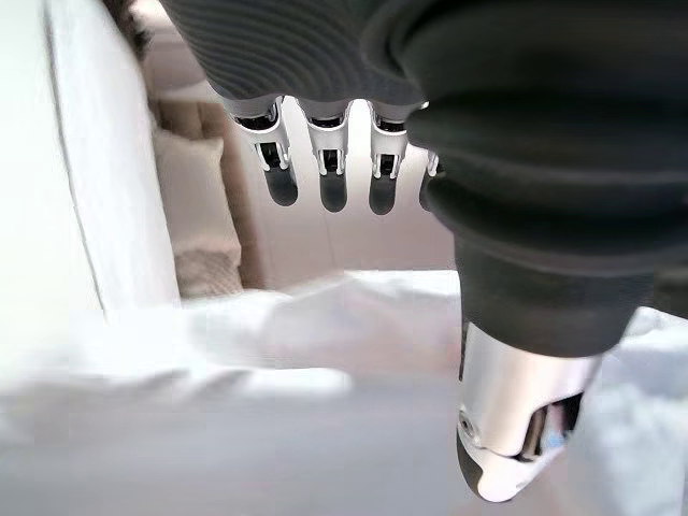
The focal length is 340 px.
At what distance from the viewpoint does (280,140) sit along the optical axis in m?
0.153

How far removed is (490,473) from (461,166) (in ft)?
0.265

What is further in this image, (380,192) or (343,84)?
(380,192)

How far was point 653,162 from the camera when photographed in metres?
0.045

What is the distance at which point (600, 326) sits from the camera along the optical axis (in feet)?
0.219

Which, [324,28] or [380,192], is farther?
[380,192]

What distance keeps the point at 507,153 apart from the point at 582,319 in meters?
0.038

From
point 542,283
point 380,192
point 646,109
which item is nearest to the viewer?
point 646,109

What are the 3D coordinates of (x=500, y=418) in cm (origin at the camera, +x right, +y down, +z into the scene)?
(3.7, 3.5, 8.3)

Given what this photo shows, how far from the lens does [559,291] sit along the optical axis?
0.209 ft

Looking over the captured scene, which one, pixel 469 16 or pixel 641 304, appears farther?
pixel 641 304

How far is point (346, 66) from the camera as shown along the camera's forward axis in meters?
0.074

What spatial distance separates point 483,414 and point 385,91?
8.4cm

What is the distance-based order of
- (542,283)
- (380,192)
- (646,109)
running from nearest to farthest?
(646,109), (542,283), (380,192)

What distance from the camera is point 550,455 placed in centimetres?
8.3

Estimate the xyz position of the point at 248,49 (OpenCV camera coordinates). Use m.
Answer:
(-0.023, -0.050, 0.075)

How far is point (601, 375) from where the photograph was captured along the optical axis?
188 millimetres

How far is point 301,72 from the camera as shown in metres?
0.078

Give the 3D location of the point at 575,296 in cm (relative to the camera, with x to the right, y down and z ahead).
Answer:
(4.2, 0.4, 6.3)

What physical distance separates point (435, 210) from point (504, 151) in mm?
22

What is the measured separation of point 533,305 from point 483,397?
1.17 inches

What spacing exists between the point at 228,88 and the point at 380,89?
1.63 inches

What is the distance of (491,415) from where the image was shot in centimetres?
8.4
